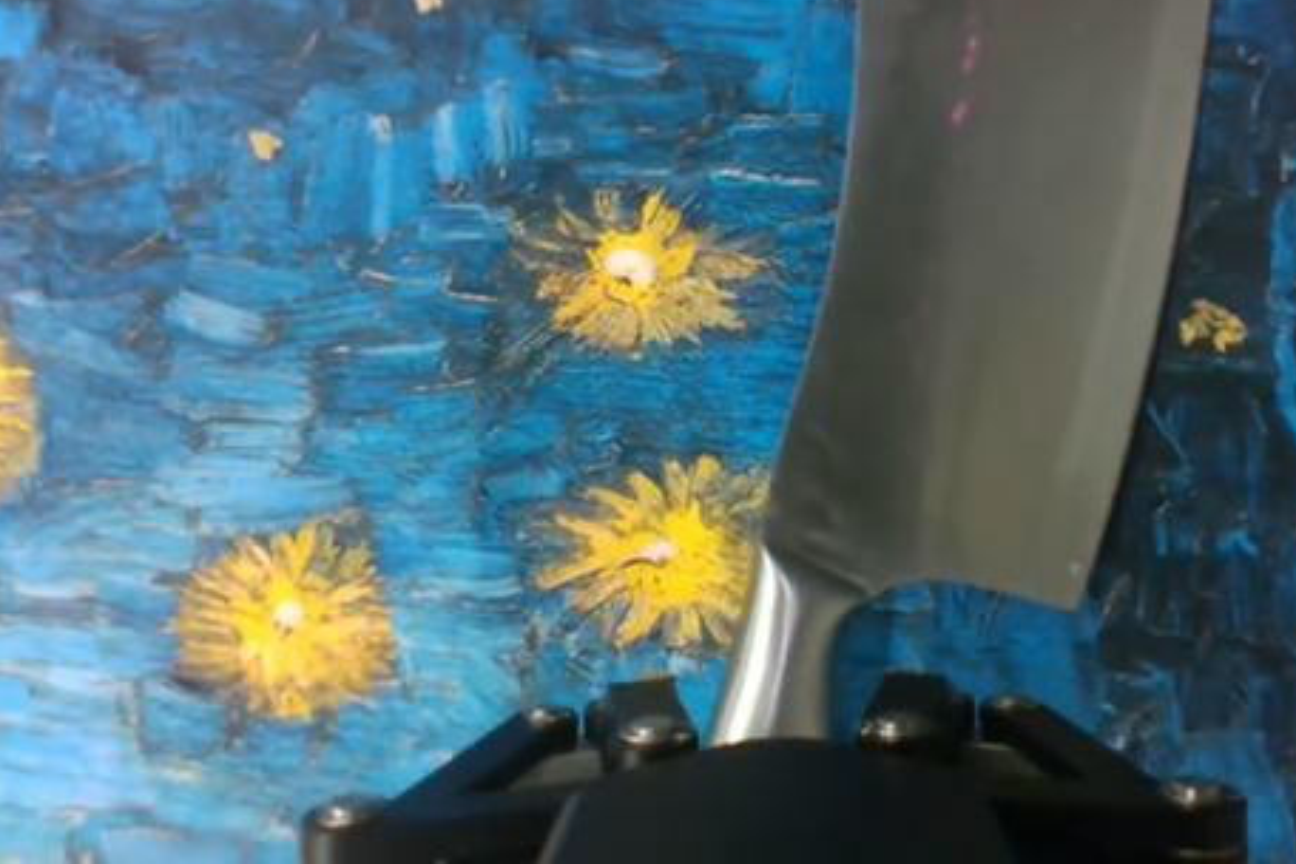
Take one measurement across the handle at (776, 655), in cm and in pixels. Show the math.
True span ≈ 2.1 cm
Endpoints: (740, 646), (825, 669)
Span in pixels = sqrt((825 - 740)^2 + (669 - 646)^2) = 88 px
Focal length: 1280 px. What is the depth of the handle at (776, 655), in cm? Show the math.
Distance = focal length * true span / span in pixels = 1280 * 2.1 / 88 = 30.5 cm
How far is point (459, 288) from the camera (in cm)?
30.8
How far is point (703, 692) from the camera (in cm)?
31.7
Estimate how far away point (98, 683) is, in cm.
31.1
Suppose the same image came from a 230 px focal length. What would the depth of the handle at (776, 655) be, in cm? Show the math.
Distance = focal length * true span / span in pixels = 230 * 2.1 / 88 = 5.5 cm
